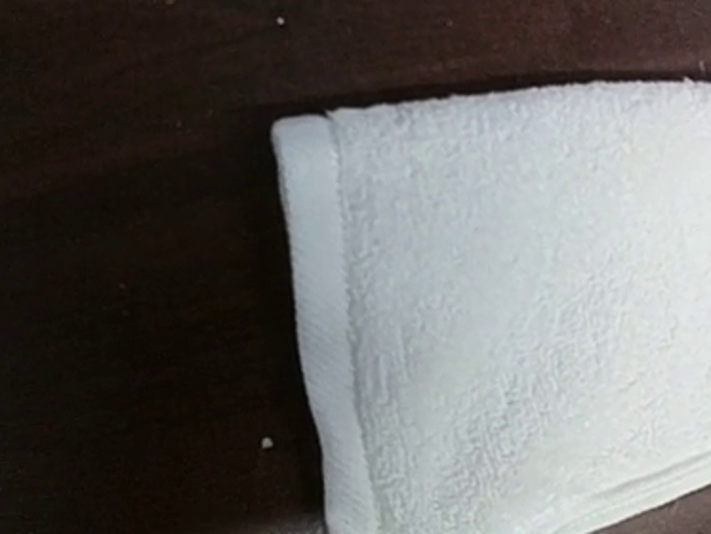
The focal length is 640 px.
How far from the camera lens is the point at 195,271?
15.0 centimetres

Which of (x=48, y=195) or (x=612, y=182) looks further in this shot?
(x=612, y=182)

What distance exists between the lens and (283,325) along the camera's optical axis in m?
0.154

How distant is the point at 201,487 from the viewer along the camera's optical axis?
0.148 meters

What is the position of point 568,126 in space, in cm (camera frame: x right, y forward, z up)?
(5.7, 16.3, 3.8)

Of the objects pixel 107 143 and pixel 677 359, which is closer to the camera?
pixel 107 143

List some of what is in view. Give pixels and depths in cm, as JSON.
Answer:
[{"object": "table", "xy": [10, 256], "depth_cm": 14.1}]

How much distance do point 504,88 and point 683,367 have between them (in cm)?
9.6

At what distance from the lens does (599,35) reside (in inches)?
6.84

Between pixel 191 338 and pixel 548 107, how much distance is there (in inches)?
4.29

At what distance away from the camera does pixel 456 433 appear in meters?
0.151

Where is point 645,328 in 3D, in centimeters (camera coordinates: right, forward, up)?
(8.2, 16.8, -1.8)

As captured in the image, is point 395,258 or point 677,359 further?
point 677,359

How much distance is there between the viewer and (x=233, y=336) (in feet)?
0.496

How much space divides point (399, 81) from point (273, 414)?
90mm

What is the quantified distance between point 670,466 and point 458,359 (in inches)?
3.16

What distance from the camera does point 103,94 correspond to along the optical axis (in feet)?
0.480

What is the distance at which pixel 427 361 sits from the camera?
0.149 m
